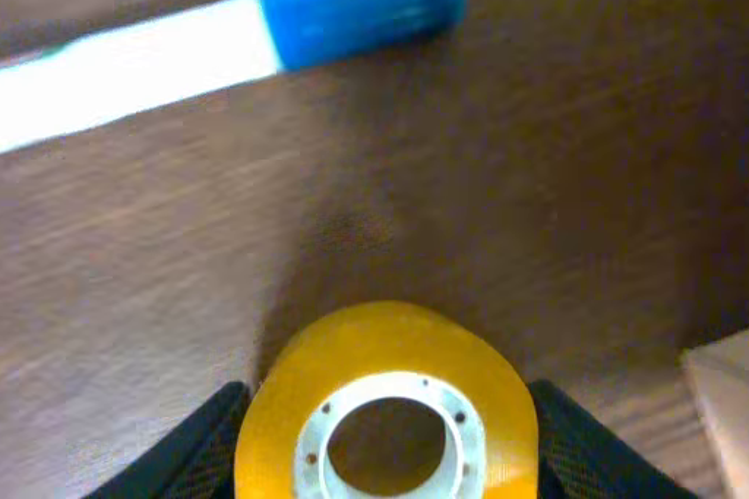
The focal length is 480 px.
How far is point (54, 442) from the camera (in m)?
0.103
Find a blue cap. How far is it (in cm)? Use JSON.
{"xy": [345, 13], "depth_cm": 9.0}
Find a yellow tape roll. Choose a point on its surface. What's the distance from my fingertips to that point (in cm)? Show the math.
Where the fingertips would meet: at (389, 405), depth: about 9.5 cm
Yellow tape roll: at (382, 351), depth: about 8.5 cm
Ahead = object depth - fingertip depth = 8.5 - 9.5 = -1.0 cm
Right of the fingertips: about -0.1 cm
Down from the fingertips: about -1.3 cm
Total distance = sqrt(ahead^2 + right^2 + down^2) = sqrt((-1.0)^2 + (-0.1)^2 + (-1.3)^2) = 1.6 cm
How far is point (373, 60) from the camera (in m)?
0.103
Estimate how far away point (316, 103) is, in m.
0.103
